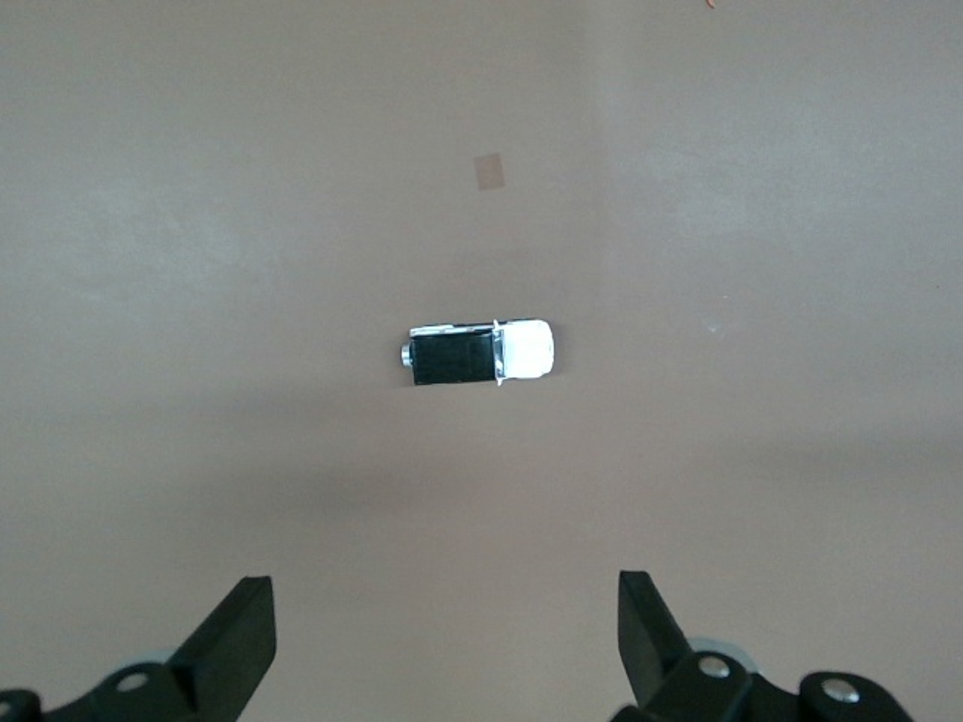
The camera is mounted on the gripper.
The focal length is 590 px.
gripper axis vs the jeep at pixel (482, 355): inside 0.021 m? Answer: No.
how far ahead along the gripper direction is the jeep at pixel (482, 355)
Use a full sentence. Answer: The forward offset of the jeep at pixel (482, 355) from the gripper's fingertips along the tool axis is 0.340 m.
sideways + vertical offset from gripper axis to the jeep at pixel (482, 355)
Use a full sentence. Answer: To center the jeep at pixel (482, 355) on the tool axis, the gripper moves 0.006 m right and 0.043 m up.
